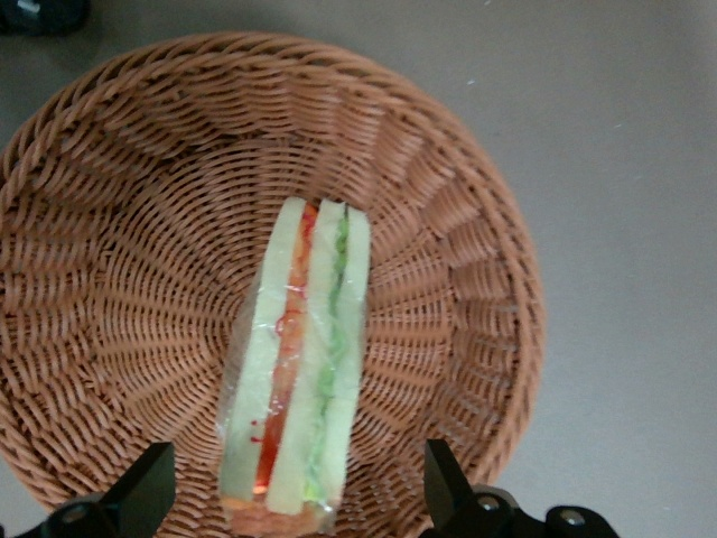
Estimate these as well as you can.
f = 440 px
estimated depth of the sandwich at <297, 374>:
8.3 inches
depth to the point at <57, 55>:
9.8 inches
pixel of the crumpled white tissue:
not found
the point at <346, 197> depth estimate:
10.1 inches
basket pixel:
<471, 281>
